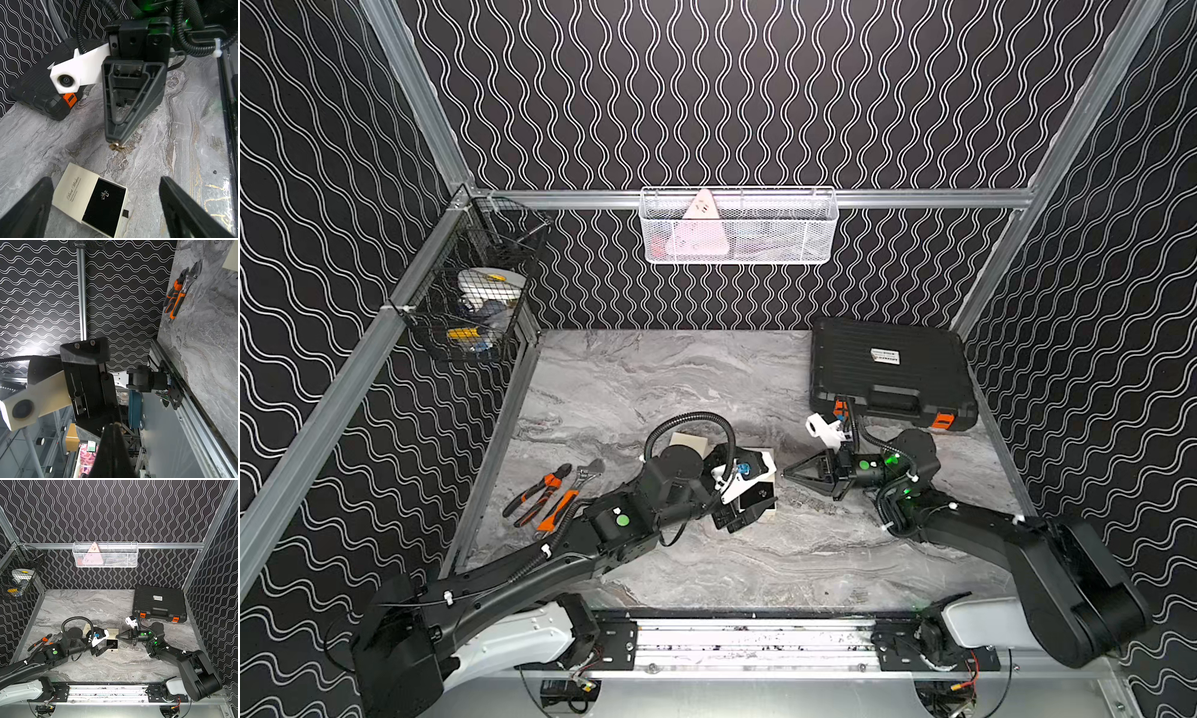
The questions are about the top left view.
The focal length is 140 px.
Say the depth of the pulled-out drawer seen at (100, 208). 0.258 m
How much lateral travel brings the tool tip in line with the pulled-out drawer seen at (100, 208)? left: 0.012 m
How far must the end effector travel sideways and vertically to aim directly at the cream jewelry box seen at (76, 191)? left: 0.060 m / down: 0.179 m
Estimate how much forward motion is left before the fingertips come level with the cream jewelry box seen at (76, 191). 0.113 m
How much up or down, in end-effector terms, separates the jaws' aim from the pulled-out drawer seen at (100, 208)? down: 0.186 m
